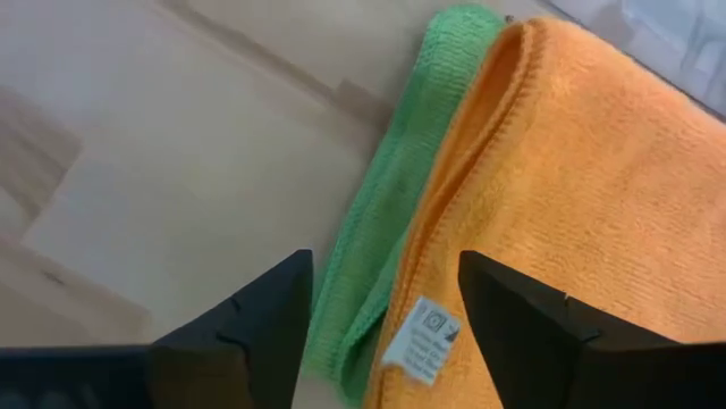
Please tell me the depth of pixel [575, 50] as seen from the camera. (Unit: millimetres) The depth is 126 millimetres.
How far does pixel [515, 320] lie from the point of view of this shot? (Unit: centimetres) Its depth is about 7.8 centimetres.
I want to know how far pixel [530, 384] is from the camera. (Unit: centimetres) Around 7.4 centimetres.
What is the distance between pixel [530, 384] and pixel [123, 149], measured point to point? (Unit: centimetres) Around 14.6 centimetres.
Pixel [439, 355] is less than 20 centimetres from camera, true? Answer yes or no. Yes
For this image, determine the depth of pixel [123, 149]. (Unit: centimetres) It's about 13.3 centimetres away.
